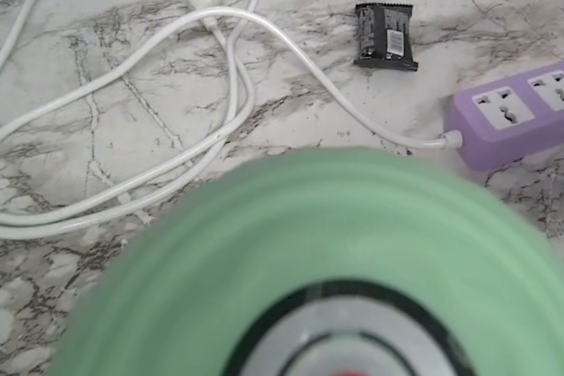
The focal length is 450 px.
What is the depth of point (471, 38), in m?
0.41
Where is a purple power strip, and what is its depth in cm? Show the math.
Location: (517, 115)
Endpoints: (538, 69), (562, 142)
Apparent size = √((562 − 538)² + (142 − 69)²) = 77 px
Real size ≈ 5.4 cm
Distance from the camera = focal length × real size ÷ apparent size = 450 × 5.4 ÷ 77 = 31.6 cm
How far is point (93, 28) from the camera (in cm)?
41.8
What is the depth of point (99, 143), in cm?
33.4
